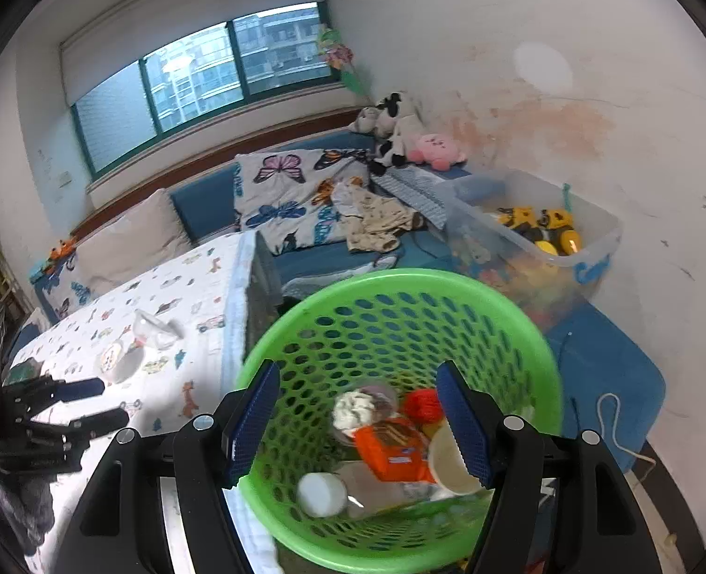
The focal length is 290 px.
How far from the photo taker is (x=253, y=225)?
1.121 meters

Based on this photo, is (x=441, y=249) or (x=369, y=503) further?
(x=441, y=249)

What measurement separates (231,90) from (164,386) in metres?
2.048

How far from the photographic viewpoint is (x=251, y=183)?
109.6cm

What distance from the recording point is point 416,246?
3.120 feet

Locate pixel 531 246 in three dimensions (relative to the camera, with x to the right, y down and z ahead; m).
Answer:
(0.315, -0.073, 0.436)

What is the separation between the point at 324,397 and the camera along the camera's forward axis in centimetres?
33.9

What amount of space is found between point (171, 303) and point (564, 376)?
77.5 cm

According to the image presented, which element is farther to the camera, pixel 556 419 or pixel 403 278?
pixel 403 278

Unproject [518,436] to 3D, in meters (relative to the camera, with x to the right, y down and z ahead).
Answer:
(0.047, 0.042, 0.064)

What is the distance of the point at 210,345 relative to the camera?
0.325 m

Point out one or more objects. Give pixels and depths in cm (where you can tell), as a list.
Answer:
- orange packet (393, 450): 23.6 cm
- red net ball (424, 403)
- green perforated basket (402, 289): 29.4 cm
- clear toy box (533, 237)
- paper cup (452, 464): 21.8 cm

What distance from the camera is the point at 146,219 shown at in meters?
0.992

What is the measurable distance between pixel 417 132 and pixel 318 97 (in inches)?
40.76

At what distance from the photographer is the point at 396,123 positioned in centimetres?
104.7

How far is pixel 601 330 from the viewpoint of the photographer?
0.515 m

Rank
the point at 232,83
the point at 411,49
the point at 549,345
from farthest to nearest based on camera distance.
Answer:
the point at 232,83 > the point at 411,49 > the point at 549,345

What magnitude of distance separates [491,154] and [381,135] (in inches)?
21.13
